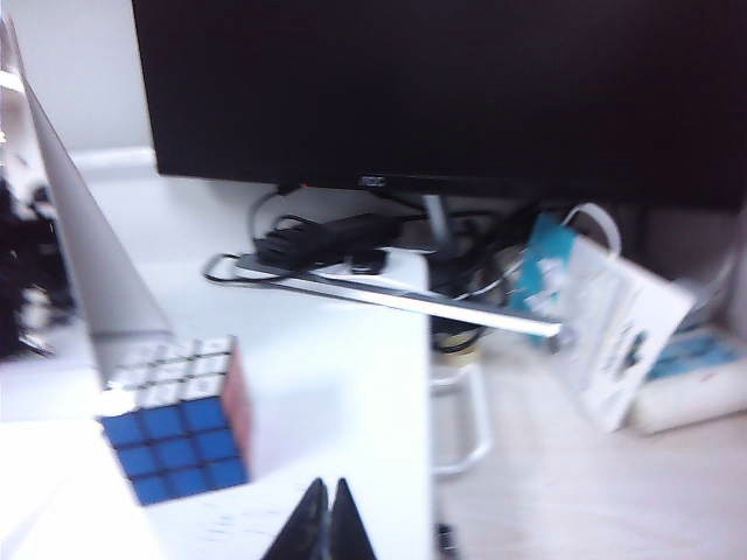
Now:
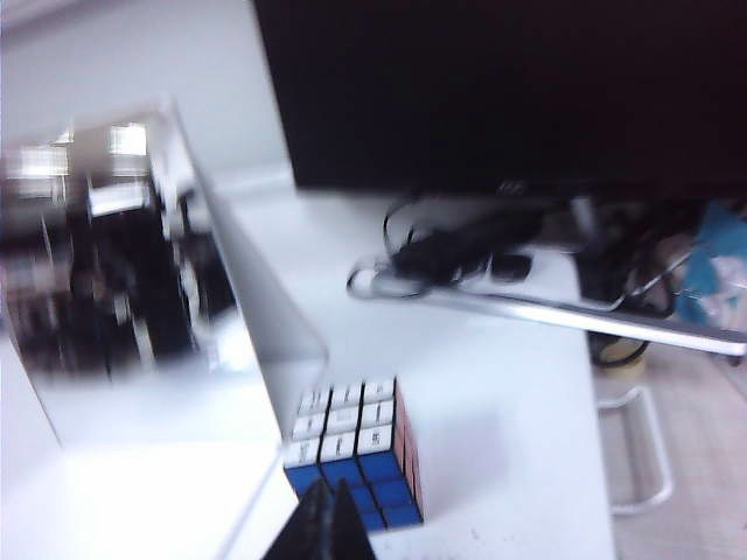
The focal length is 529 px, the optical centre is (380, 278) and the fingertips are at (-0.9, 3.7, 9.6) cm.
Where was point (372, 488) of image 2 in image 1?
[194, 439]
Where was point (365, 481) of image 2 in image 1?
[187, 431]
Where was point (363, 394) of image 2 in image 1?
[197, 350]
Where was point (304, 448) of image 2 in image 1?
[122, 398]
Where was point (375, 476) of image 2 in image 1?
[197, 426]
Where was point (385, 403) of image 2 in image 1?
[219, 356]
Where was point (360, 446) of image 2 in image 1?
[183, 393]
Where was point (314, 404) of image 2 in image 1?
[142, 360]
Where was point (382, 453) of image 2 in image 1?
[206, 399]
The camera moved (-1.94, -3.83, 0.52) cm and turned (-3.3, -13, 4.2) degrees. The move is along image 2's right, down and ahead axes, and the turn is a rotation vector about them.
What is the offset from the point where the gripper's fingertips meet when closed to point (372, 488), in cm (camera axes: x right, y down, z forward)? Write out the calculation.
Match in image 1: (194, 439)
Lens distortion: small
Corrected for the turn = (194, 439) rotated by (3.3, 13, -4.2) degrees = (333, 407)
Parallax in y = 407 - 488 = -81 px
Pixels from centre = 407 - 278 = 129 px
Depth = (focal length * move down - pixels from centre * move ahead) / parallax = (529 * (-3.83) - 129 * 0.52) / (-81) = (-2026.07 - 67.08) / (-81) = -2093.15 / (-81) = 25.8 cm
Right of the camera = (x - centre x) * depth / focal length = (372 - 380) * 25.8 / 529 = -0.4 cm
Down from the camera = (y - centre y) * depth / focal length = (488 - 278) * 25.8 / 529 = 10.2 cm
From the fingertips = (right, down, depth) - fingertips = (-0.4, 10.2, 25.8) - (-0.9, 3.7, 9.6) = (0.5, 6.5, 16.2) cm
Between the fingers? no
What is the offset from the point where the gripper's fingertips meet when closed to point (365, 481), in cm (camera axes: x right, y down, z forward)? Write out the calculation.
Match in image 1: (187, 431)
Lens distortion: small
Corrected for the turn = (187, 431) rotated by (3.3, 13, -4.2) degrees = (326, 400)
Parallax in y = 400 - 481 = -81 px
Pixels from centre = 400 - 278 = 122 px
Depth = (focal length * move down - pixels from centre * move ahead) / parallax = (529 * (-3.83) - 122 * 0.52) / (-81) = (-2026.07 - 63.44) / (-81) = -2089.51 / (-81) = 25.8 cm
Right of the camera = (x - centre x) * depth / focal length = (365 - 380) * 25.8 / 529 = -0.7 cm
Down from the camera = (y - centre y) * depth / focal length = (481 - 278) * 25.8 / 529 = 9.9 cm
From the fingertips = (right, down, depth) - fingertips = (-0.7, 9.9, 25.8) - (-0.9, 3.7, 9.6) = (0.2, 6.2, 16.2) cm
Between the fingers? no
